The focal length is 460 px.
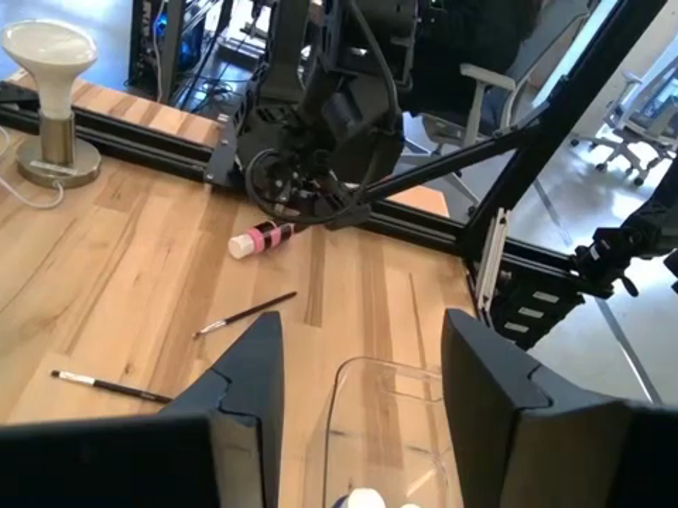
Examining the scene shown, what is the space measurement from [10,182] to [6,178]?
11 millimetres

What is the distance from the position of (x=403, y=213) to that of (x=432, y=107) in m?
1.61

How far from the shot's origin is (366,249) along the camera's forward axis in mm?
686

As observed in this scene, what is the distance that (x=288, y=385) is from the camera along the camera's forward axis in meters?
0.47

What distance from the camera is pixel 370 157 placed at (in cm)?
39.2

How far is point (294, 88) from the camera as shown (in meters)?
0.57

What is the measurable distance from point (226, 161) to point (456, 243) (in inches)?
15.10

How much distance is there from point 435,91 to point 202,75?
4.125ft

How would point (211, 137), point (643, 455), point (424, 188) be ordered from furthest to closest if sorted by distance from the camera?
1. point (424, 188)
2. point (211, 137)
3. point (643, 455)

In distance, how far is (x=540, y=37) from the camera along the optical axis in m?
2.01

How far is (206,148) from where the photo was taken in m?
0.69

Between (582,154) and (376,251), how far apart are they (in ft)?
13.76

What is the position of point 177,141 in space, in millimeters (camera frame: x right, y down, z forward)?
(-245, -170, 682)

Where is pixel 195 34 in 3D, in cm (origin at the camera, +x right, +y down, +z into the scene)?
(-75.2, -115.1, 235.9)

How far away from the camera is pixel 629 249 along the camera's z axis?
29.33 inches

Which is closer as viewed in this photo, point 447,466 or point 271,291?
point 447,466

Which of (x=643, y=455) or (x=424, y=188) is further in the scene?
(x=424, y=188)

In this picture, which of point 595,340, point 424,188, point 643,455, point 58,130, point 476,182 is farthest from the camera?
point 476,182

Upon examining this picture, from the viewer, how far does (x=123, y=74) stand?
232.5 cm

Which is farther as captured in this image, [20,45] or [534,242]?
[534,242]

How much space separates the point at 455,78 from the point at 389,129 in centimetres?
190.4

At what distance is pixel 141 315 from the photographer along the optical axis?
0.47m

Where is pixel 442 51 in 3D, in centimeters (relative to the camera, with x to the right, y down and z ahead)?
(45.0, -88.3, 201.9)
